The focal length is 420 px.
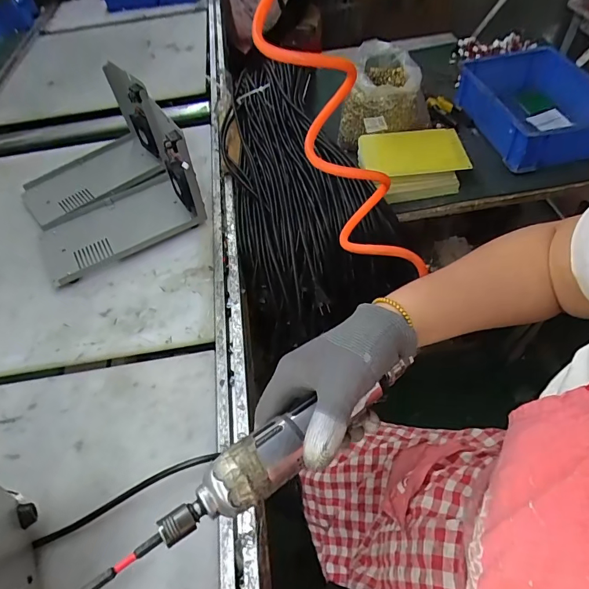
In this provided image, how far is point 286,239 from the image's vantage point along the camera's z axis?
0.691m

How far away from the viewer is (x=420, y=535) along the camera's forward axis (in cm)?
39.6

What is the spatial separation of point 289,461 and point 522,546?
142mm

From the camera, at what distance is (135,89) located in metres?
0.695

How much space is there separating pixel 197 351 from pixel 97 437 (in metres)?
0.161

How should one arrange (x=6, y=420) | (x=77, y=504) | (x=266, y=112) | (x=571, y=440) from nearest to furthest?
(x=571, y=440) < (x=77, y=504) < (x=6, y=420) < (x=266, y=112)

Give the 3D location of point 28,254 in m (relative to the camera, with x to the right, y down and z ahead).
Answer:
(-0.448, -0.067, 0.700)

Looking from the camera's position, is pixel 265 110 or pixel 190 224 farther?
pixel 265 110

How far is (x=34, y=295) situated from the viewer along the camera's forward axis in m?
0.653

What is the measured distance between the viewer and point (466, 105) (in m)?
0.882

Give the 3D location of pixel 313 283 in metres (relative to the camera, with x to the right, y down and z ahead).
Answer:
(0.031, -0.018, 0.691)

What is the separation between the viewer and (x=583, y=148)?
73.0cm

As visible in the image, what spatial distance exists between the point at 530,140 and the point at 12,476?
0.895m

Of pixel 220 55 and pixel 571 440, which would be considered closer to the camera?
pixel 571 440

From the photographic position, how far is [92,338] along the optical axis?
60.8 cm

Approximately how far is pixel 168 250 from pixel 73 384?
0.254 meters

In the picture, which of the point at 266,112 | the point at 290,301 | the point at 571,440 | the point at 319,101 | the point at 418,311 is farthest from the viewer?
the point at 319,101

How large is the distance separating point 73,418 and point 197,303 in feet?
0.727

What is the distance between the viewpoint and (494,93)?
0.835m

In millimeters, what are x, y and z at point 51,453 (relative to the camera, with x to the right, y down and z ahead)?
(-298, 196, 511)

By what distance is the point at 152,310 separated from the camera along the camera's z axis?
2.071 feet

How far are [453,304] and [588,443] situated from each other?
0.162 meters

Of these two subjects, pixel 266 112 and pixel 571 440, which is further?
pixel 266 112
